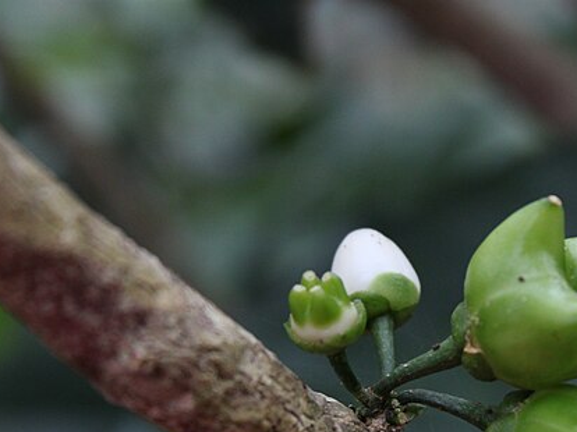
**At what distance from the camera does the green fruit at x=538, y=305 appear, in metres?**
Roughly 0.129 m.

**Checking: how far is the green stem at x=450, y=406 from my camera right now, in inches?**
Roughly 5.4 in.

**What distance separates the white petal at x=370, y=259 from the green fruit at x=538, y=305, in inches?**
Roughly 0.7 in.

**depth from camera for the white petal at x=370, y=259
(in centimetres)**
Roughly 14.0 cm.

